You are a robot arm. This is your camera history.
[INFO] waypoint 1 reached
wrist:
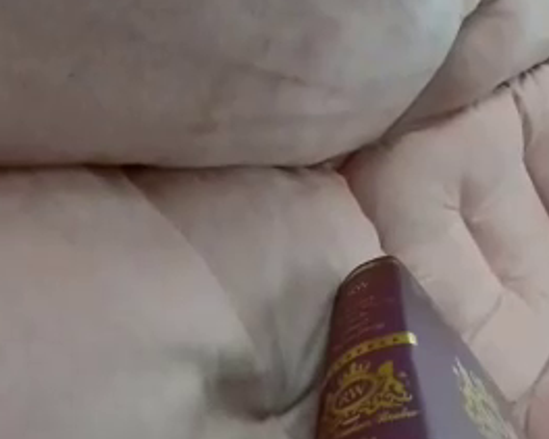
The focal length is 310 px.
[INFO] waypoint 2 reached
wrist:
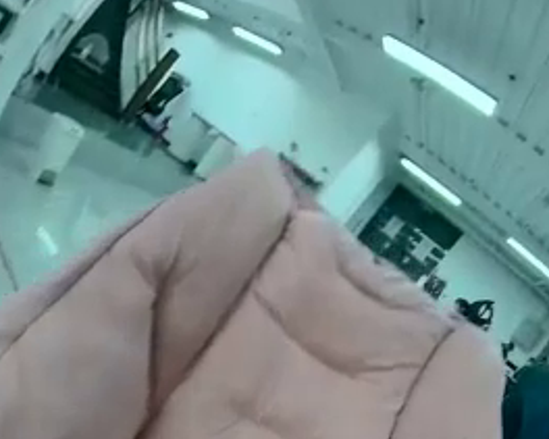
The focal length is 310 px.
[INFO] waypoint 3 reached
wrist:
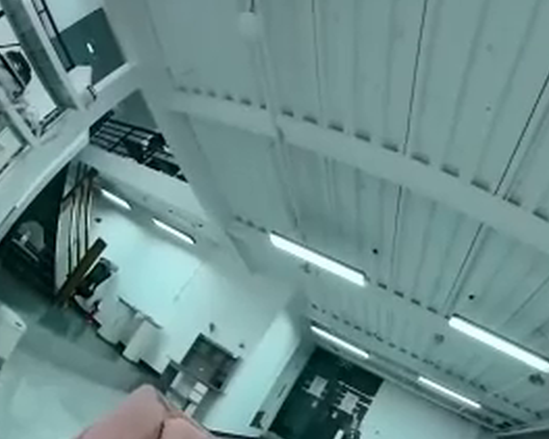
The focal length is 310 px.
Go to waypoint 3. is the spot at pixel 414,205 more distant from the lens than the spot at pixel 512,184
Yes
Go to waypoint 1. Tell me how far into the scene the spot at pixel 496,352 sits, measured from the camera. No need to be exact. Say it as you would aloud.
Eleven inches
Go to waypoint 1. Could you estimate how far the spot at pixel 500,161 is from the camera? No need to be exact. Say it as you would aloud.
Fourteen inches
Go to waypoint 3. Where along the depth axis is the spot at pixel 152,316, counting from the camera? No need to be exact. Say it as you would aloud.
Two hundred twelve inches
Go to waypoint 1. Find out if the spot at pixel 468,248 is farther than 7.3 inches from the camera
Yes
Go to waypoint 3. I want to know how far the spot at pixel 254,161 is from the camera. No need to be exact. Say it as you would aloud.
One hundred forty-seven inches
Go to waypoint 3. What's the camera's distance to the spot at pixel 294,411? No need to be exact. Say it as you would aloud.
One hundred eighty-three inches
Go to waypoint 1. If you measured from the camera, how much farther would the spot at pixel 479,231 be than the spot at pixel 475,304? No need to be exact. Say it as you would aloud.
Two inches
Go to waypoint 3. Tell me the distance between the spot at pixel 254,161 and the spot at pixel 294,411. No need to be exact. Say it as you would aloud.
One hundred forty-eight inches
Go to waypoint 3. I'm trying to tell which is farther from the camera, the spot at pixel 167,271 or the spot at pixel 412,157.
The spot at pixel 167,271
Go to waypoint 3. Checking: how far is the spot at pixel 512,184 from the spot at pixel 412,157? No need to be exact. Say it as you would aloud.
Thirty inches
